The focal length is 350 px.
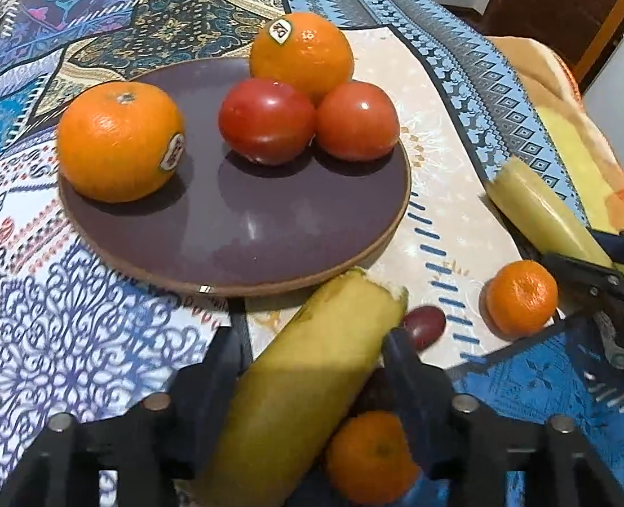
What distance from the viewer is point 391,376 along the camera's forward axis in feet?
0.33

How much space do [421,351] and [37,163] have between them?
9.36 inches

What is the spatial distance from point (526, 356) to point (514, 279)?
0.04 metres

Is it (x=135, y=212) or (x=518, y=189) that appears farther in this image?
(x=518, y=189)

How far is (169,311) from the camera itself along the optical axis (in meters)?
0.14

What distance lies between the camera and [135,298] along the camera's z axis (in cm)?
13.5

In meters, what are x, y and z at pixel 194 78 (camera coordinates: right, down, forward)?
(-0.081, -0.119, 0.206)

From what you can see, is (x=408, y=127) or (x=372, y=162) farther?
(x=408, y=127)

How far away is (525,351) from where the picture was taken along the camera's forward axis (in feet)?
0.49

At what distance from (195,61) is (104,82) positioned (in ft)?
0.23

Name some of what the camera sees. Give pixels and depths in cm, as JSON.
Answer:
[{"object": "dark red grape", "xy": [425, 323], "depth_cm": 14.3}, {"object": "dark purple plate", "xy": [255, 245], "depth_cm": 15.4}, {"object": "patterned blue patchwork cloth", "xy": [30, 312], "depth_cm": 12.5}]

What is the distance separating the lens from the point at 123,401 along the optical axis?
112 millimetres

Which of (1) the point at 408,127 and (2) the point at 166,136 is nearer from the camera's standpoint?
(2) the point at 166,136

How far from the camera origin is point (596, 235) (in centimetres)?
16.8

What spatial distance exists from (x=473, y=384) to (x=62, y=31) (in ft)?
1.56

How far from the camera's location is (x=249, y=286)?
0.13 metres

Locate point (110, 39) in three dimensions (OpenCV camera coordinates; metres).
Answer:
(-0.193, -0.203, 0.244)

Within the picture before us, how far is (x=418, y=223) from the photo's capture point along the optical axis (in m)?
0.18
